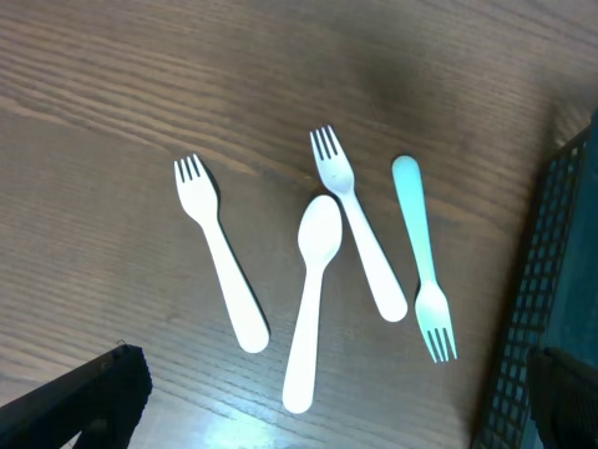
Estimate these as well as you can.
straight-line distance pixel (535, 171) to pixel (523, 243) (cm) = 6.5
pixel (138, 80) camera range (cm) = 33.9
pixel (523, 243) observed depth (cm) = 31.1
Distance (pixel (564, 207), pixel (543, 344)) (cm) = 9.3
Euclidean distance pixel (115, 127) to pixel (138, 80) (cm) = 4.4
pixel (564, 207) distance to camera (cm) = 25.5
